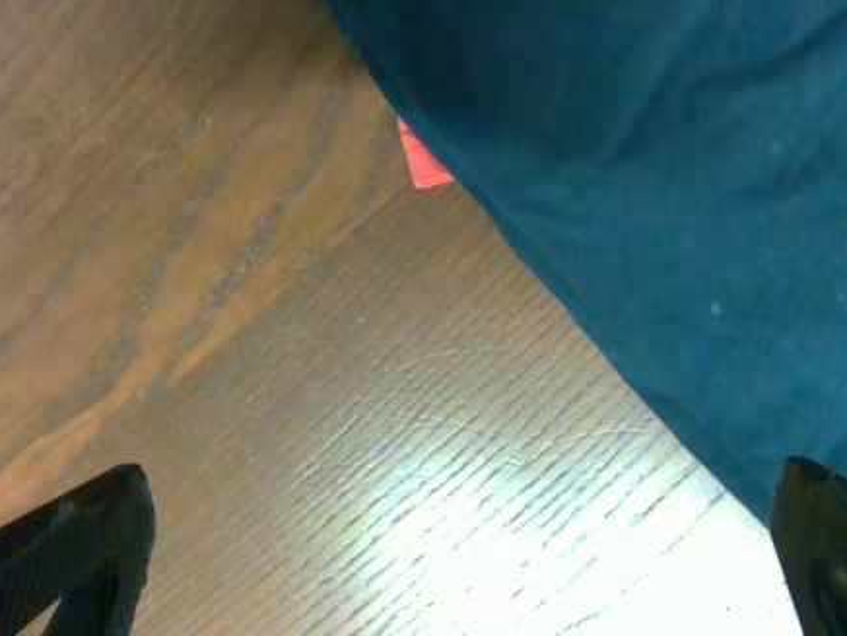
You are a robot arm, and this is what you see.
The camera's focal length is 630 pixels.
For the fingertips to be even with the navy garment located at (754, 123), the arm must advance 0.134 meters.
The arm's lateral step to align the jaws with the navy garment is 0.095 meters to the right.
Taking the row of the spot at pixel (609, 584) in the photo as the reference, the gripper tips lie above it.
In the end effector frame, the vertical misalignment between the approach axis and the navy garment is 0.034 meters up.
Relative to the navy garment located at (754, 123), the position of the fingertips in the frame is lower.
